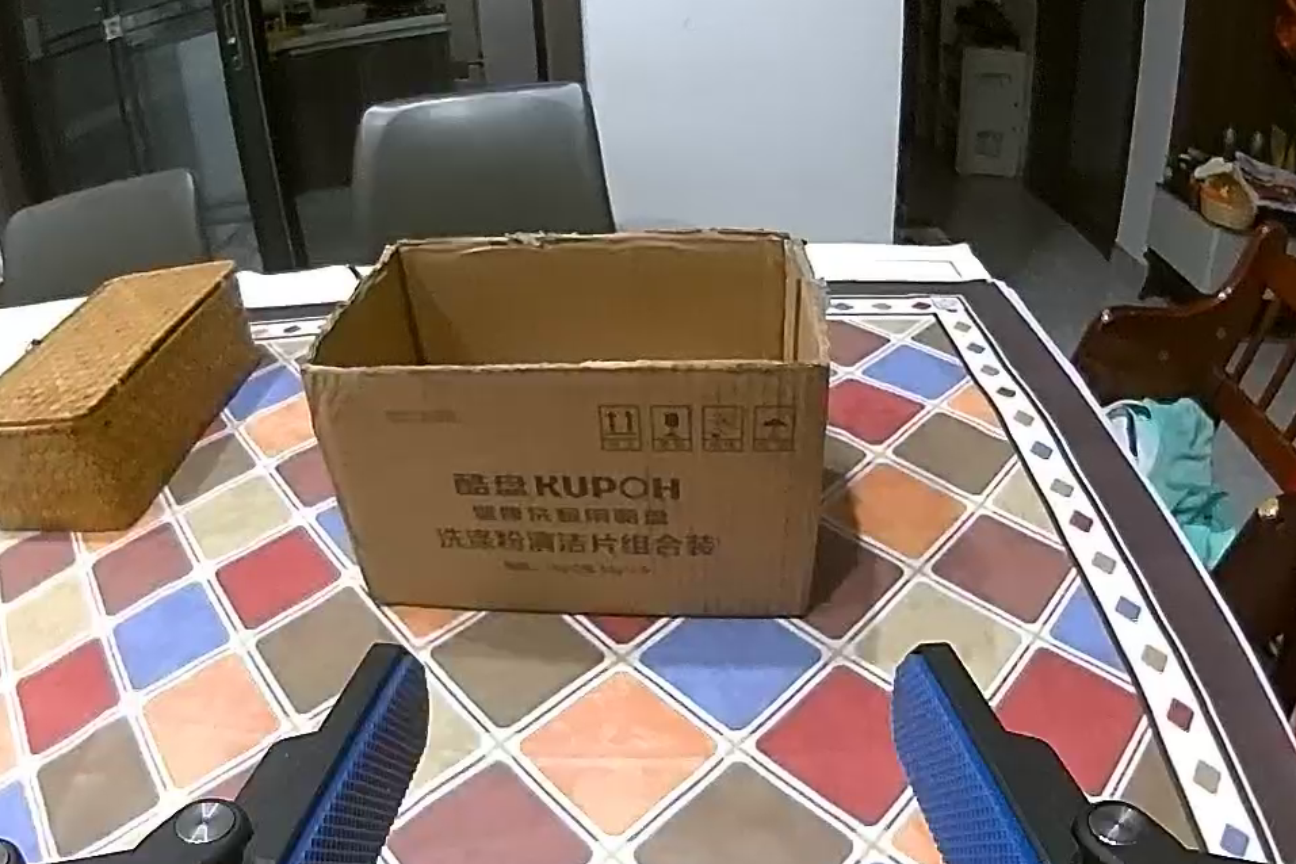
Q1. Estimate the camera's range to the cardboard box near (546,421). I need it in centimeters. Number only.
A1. 35.3

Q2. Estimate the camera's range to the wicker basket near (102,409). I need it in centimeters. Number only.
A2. 46.3

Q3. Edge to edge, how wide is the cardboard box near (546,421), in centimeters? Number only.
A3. 22.8

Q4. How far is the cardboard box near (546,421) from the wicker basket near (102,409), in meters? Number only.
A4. 0.338

